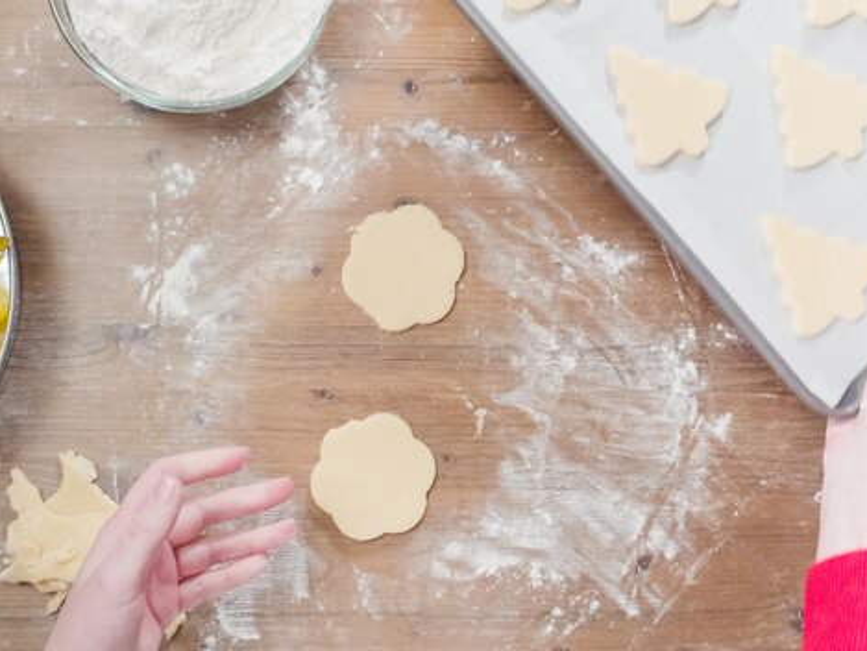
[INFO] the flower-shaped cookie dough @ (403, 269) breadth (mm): 72
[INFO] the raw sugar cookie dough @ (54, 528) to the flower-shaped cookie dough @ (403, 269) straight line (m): 0.24
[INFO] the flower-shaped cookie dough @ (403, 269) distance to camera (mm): 993
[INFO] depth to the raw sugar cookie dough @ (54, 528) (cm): 99
